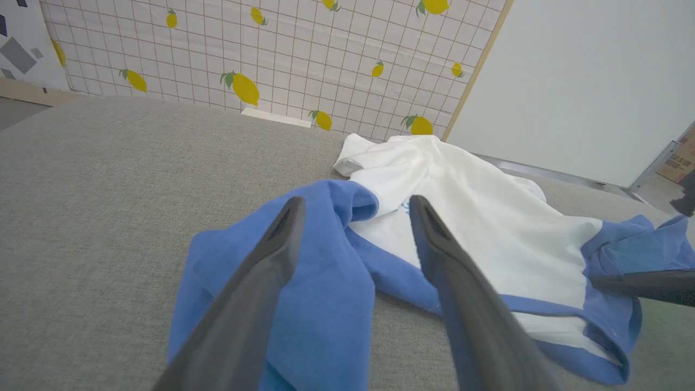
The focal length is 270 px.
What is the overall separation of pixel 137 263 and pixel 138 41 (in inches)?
35.13

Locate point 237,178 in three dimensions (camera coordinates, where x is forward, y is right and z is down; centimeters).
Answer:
(26.2, -10.8, -0.8)

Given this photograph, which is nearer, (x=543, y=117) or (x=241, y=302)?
(x=241, y=302)

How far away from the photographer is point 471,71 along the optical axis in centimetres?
80.7

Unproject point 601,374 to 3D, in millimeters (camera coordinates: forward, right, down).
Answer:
(174, 179, 133)

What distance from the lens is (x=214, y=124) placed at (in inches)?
13.55

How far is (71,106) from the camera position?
0.32m

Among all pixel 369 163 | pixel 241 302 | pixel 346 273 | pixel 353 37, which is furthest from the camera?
pixel 353 37

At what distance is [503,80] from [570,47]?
0.800 feet

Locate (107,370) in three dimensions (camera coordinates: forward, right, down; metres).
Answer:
(0.127, -0.123, 0.094)

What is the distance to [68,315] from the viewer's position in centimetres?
14.1

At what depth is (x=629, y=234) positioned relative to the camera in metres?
0.26

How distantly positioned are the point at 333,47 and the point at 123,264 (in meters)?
0.76

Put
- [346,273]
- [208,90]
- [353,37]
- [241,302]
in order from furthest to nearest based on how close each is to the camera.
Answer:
[208,90]
[353,37]
[346,273]
[241,302]

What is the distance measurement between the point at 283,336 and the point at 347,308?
36mm

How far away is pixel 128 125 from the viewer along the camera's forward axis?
0.991 feet

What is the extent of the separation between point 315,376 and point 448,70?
2.878ft

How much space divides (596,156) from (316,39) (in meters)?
1.35

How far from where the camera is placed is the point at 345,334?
12.6 cm

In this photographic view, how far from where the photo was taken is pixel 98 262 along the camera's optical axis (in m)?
0.17

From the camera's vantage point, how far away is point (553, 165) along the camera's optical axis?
1.22m

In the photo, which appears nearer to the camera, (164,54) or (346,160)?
(346,160)

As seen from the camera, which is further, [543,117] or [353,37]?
[543,117]
